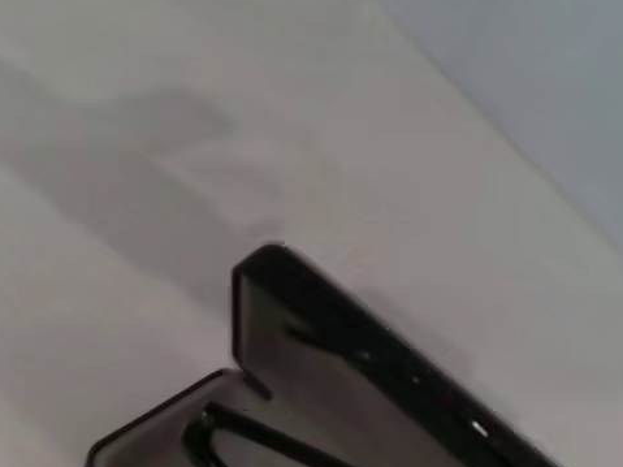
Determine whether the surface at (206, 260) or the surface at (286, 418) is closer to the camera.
surface at (286, 418)
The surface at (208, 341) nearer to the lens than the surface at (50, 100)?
Yes
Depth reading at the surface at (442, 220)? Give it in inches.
16.7
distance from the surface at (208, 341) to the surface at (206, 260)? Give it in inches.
1.7
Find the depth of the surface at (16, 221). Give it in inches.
11.4
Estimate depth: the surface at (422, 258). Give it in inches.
15.2
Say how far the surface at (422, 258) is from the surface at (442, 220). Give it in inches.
1.8
